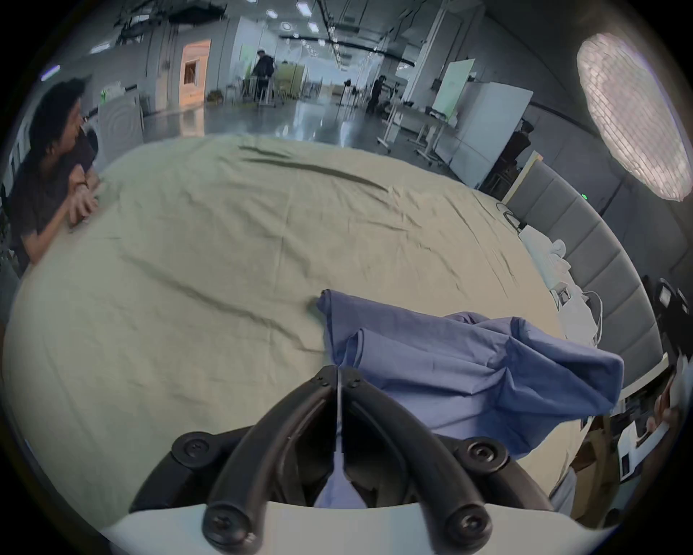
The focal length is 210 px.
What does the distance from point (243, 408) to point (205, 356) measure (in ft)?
0.221

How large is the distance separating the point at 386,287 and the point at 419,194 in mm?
390

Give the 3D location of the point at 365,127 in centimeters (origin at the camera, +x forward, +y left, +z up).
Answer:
(338.7, -38.0, 303.3)

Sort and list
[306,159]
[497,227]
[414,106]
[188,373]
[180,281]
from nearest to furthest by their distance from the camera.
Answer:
[188,373] < [180,281] < [306,159] < [497,227] < [414,106]

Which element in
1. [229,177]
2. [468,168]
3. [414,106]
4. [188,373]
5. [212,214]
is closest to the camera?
[188,373]

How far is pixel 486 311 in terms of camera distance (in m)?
0.321

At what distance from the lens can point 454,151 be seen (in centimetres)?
271.1

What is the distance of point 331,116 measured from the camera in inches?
135.47

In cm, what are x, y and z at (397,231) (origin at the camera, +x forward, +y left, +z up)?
(38.6, -10.0, 9.1)

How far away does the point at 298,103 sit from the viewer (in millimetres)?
3968

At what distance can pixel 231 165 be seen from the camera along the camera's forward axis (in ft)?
1.353

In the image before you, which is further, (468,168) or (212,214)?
(468,168)

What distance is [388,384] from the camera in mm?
187

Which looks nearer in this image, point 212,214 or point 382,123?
point 212,214

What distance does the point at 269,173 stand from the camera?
0.416 m

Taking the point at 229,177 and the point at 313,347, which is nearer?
the point at 313,347

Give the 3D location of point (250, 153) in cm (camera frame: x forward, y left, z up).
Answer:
(47.7, 27.7, 36.1)

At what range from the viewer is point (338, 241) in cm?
32.4

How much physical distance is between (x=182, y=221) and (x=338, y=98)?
22.637 feet

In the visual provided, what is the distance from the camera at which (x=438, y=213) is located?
0.501 m

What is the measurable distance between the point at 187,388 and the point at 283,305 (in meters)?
0.145

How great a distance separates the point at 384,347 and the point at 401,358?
0.071 ft

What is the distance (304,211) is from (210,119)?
13.926 feet
